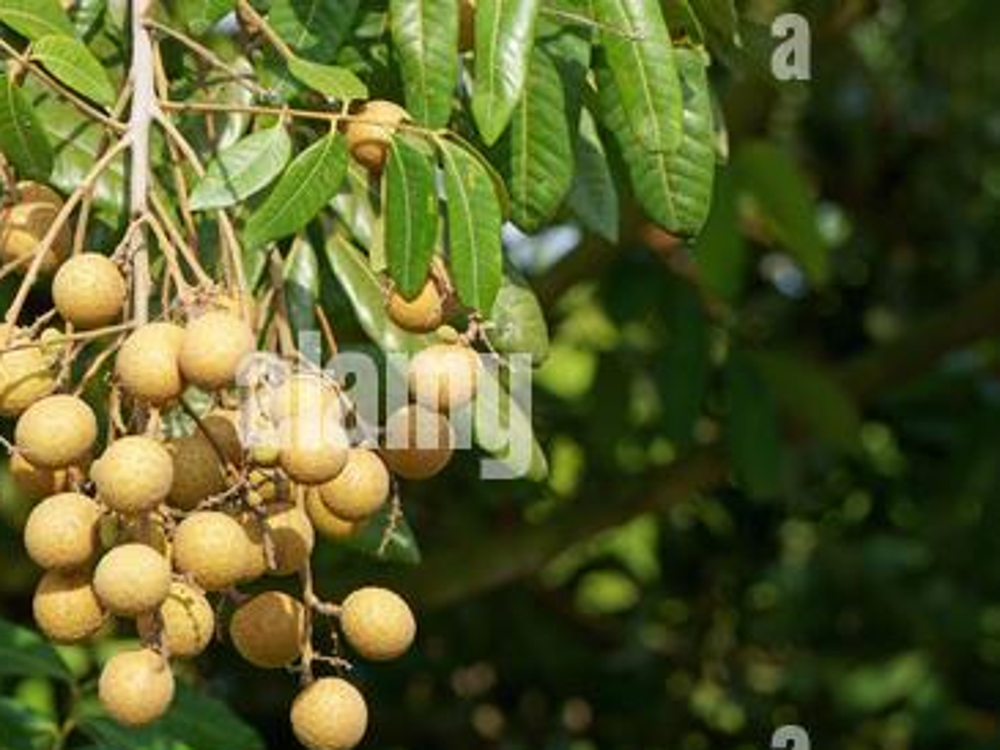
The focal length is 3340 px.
### Let me know the depth of the longan fruit near (31,228). Measure in millimetres. Digits only.
991

